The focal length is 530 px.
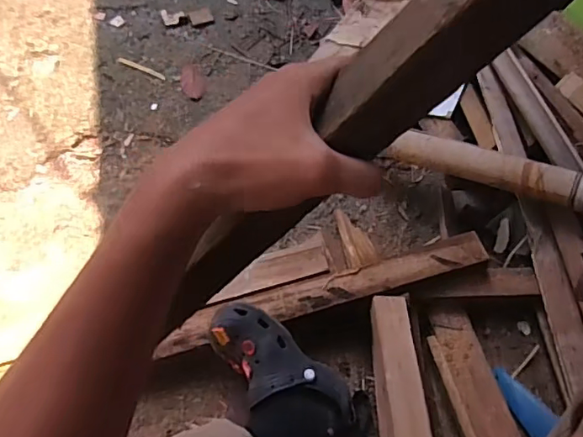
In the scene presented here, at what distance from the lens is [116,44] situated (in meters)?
1.391

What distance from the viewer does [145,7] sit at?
1.475 metres

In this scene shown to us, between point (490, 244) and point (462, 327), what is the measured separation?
188mm

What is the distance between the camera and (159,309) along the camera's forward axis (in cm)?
29.6

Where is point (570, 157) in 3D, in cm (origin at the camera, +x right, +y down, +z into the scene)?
(49.5, -10.7, 87.0)

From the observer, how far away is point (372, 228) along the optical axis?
1033 millimetres

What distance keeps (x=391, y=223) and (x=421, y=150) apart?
0.535 feet

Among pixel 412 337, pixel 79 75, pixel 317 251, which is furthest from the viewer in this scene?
pixel 79 75

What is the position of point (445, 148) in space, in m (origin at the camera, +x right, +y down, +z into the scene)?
(0.284, -0.129, 0.927)

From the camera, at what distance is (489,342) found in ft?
2.931

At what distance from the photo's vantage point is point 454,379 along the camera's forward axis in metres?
0.838

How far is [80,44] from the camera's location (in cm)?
139.7

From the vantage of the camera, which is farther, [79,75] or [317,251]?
[79,75]

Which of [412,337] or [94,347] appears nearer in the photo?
[94,347]

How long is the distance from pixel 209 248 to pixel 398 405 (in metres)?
0.538

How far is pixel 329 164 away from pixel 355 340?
0.712 meters

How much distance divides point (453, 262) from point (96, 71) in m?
0.999

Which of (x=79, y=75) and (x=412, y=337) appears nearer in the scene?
(x=412, y=337)

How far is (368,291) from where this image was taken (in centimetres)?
86.4

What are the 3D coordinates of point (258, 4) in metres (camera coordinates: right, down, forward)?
(-0.083, -0.595, 1.440)

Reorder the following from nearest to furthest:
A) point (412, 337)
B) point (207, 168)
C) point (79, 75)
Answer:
point (207, 168)
point (412, 337)
point (79, 75)

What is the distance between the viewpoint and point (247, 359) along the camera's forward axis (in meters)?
0.790

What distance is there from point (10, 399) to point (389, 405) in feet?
2.020
